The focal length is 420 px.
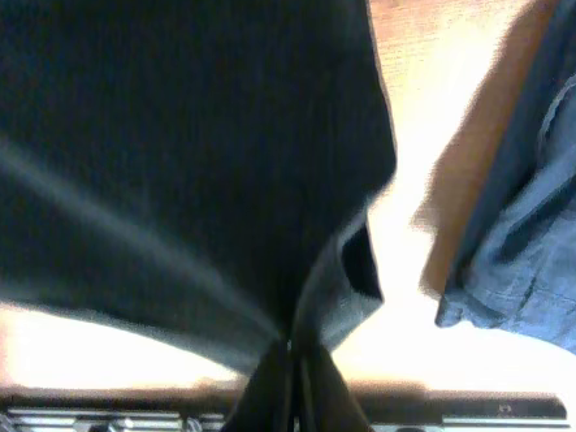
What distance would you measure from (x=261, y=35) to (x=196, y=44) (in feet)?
0.116

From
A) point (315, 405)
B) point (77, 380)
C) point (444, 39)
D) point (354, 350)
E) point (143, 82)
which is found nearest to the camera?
point (315, 405)

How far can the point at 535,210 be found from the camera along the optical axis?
21.0 cm

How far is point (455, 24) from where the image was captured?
8.15 inches

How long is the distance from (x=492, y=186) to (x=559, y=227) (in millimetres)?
40

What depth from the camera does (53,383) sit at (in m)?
0.457

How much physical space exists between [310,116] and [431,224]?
0.108 meters

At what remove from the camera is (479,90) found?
0.729ft

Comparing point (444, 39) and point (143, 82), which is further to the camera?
point (143, 82)

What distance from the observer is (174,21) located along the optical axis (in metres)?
0.217

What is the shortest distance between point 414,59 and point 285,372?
7.60 inches

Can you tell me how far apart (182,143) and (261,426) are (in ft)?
0.706

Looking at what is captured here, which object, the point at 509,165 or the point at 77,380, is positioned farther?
the point at 77,380

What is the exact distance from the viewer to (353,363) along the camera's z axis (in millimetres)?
363

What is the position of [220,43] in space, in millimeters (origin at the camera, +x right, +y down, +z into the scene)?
(-35, -91, 220)

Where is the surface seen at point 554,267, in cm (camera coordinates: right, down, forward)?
(15.9, 3.1, 24.8)

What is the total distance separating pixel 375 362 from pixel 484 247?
0.174m

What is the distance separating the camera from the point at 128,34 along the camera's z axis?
0.224 m

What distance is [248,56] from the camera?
0.730 ft

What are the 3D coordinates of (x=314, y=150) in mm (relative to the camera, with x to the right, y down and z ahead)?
(15, -38, 246)

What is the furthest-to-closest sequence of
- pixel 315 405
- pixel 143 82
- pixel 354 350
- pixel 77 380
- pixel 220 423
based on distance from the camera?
pixel 77 380 > pixel 220 423 > pixel 354 350 > pixel 143 82 > pixel 315 405

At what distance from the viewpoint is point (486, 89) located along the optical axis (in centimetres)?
22.1

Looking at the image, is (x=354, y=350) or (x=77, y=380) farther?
(x=77, y=380)
